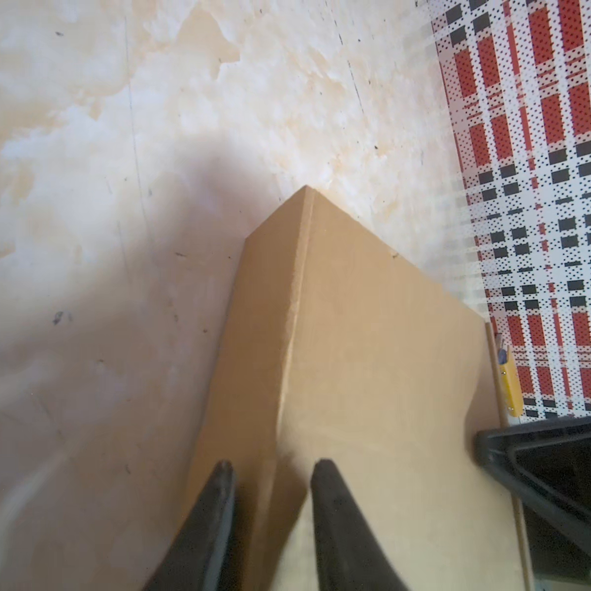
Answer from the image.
Question: how far left right up down to get on the box seen at (355,376)
Give it in cm. Just the number. Count right and up as positive.
Answer: 3.1, 0.6

Question: how far forward along the gripper's pointing direction is the box seen at (355,376) relative to the finger tips
Give it in cm. Just the number.
Answer: 3.6

